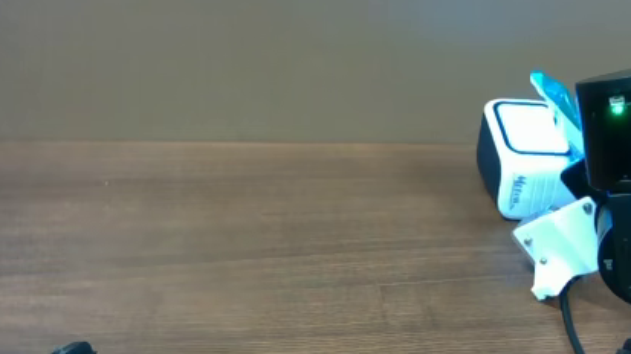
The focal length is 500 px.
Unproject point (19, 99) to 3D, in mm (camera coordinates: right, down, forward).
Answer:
(-339, -88, 603)

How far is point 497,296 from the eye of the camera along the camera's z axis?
376 millimetres

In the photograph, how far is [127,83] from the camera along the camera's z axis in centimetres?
59.7

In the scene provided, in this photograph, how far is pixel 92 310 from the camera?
0.360 m

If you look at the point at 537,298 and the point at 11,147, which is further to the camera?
the point at 11,147

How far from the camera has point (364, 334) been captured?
1.116 ft

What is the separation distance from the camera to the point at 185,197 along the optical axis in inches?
19.99

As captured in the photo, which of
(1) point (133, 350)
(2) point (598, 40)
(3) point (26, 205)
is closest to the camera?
(1) point (133, 350)

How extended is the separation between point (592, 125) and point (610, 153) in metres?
0.017

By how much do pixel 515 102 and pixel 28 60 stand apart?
1.774ft

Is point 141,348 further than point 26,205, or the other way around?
point 26,205

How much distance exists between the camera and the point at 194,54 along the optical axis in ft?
1.916

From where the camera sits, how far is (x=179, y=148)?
0.608m

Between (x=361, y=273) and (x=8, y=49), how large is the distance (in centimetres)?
46.6

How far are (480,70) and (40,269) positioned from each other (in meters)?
0.505

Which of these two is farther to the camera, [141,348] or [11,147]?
[11,147]

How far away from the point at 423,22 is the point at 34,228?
17.72 inches

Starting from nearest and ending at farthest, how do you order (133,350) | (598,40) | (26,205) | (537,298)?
(133,350) → (537,298) → (26,205) → (598,40)

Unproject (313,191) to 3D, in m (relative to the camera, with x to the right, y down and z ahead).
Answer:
(0.000, 0.016, 0.523)

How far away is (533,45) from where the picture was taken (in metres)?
0.588

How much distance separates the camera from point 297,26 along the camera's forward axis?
573 mm

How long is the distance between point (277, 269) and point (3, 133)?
419 mm

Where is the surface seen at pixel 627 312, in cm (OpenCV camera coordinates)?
(24.3, 10.5, 36.0)
